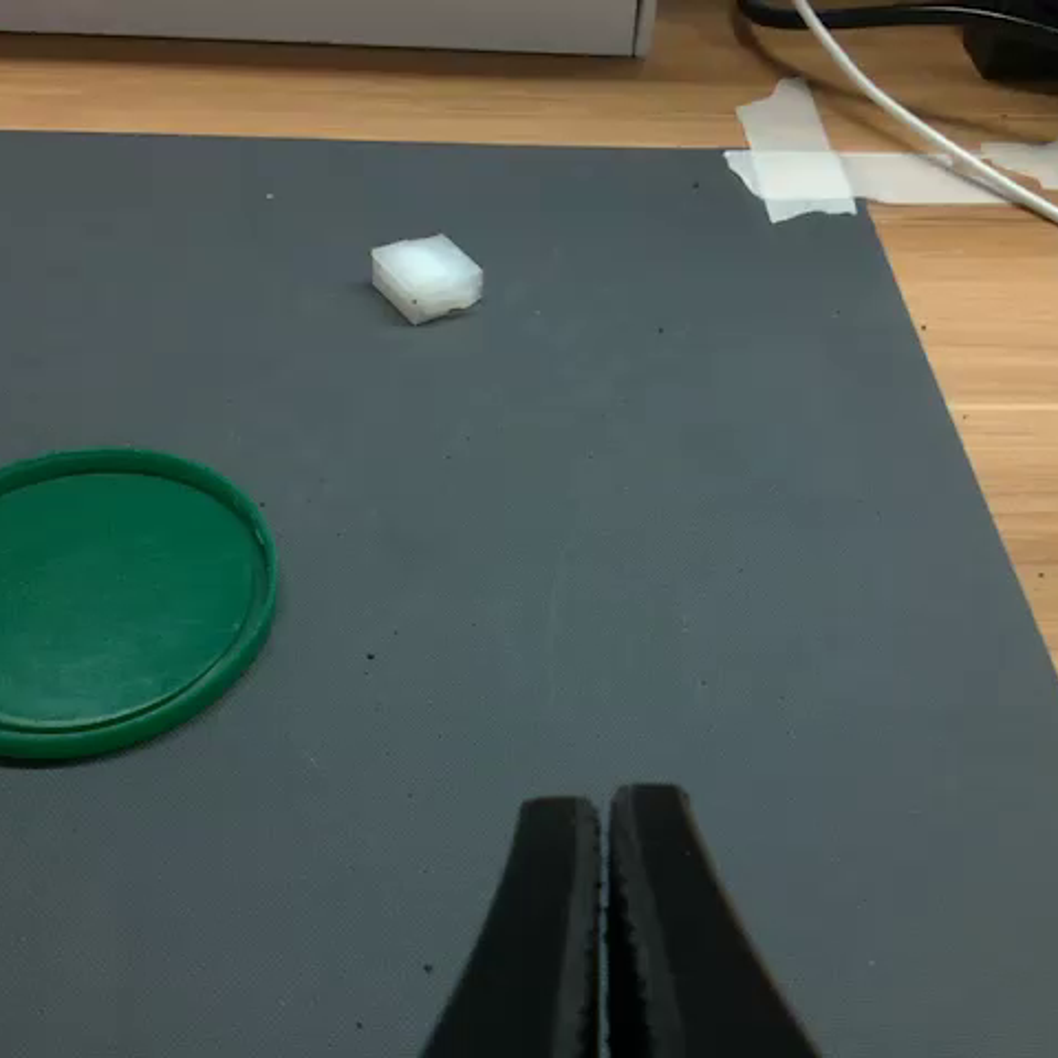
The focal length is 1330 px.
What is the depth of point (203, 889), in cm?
25.3
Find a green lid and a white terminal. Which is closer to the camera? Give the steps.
Green lid: at (73, 598), depth ~ 29.5 cm
White terminal: at (426, 274), depth ~ 37.3 cm
Depths: 29.5 < 37.3
Answer: green lid
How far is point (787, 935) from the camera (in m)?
0.25
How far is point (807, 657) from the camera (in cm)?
29.9
